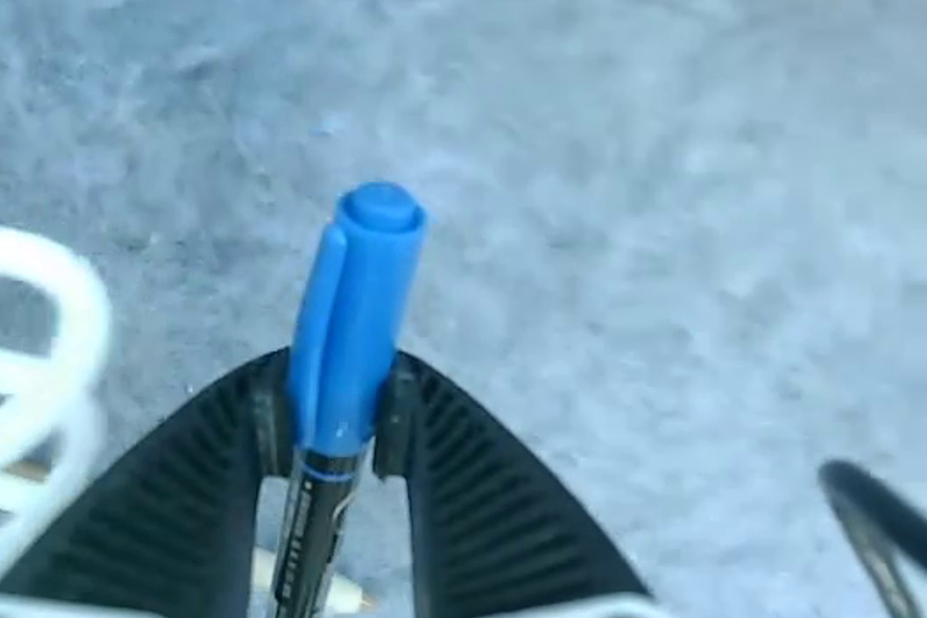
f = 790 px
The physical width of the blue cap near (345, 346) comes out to 0.015 meters.
